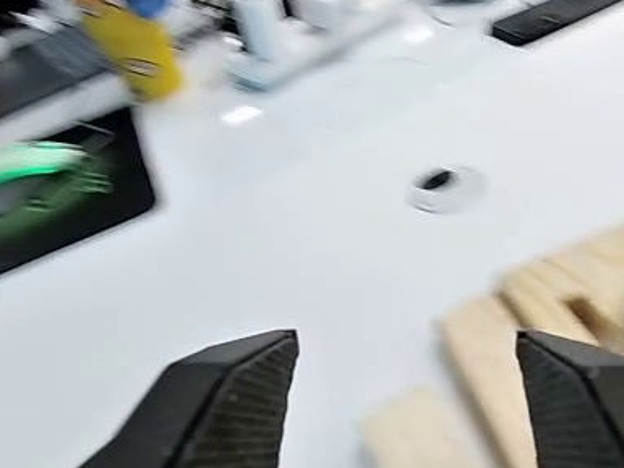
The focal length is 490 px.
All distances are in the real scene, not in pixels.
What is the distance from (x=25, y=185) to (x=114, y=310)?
0.242 m

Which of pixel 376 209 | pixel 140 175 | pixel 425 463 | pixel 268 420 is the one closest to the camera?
pixel 268 420

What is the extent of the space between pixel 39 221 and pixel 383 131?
1.039 ft

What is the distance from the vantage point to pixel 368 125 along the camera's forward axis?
1.541ft

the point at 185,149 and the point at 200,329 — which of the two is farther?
the point at 185,149

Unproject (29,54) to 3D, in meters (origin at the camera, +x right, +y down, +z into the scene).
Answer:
(-0.431, -0.272, 0.915)

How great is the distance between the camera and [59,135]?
0.645 meters

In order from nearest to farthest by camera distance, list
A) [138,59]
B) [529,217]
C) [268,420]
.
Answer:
[268,420] < [529,217] < [138,59]

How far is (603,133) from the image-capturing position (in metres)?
0.355

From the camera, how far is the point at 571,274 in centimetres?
23.4

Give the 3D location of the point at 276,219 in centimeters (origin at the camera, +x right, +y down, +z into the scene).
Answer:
(-2.6, -1.0, 39.3)

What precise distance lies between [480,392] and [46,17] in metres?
1.123

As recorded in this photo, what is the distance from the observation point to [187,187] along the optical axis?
0.473 metres

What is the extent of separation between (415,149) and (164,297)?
225mm

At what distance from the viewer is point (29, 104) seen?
2.449 feet

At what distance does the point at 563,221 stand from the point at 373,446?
0.192 meters

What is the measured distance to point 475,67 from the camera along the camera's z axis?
1.638 feet

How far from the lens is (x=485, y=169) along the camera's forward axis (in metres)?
0.365

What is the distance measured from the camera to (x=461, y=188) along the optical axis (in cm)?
35.4

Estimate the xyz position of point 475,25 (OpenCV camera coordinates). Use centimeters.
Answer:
(18.8, -23.7, 58.0)

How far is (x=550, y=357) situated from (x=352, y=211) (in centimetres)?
30.1

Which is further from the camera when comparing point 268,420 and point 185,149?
point 185,149

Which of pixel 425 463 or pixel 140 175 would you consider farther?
pixel 140 175
